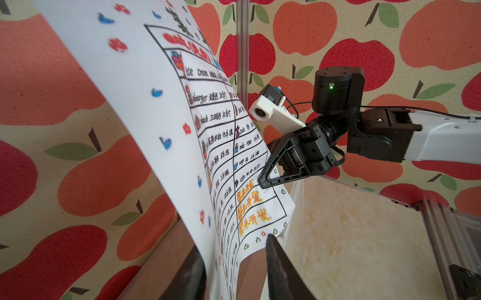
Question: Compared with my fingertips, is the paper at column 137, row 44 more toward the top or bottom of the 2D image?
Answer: Top.

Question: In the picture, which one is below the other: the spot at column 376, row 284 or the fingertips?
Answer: The spot at column 376, row 284.

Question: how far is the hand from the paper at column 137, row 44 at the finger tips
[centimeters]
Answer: About 9.8 centimeters.

